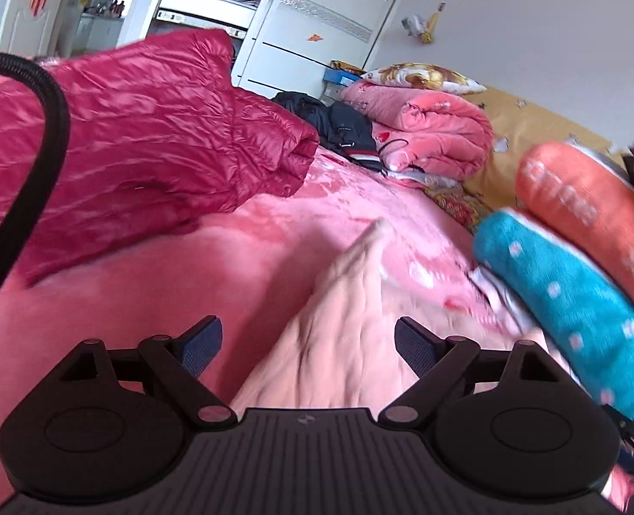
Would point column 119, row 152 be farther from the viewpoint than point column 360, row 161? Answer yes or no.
no
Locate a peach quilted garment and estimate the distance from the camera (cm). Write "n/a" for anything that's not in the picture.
column 339, row 328, 22 cm
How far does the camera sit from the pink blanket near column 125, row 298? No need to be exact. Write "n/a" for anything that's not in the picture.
23 cm
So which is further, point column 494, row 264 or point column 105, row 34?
point column 105, row 34
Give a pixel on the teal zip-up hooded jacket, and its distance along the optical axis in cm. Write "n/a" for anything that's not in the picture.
n/a
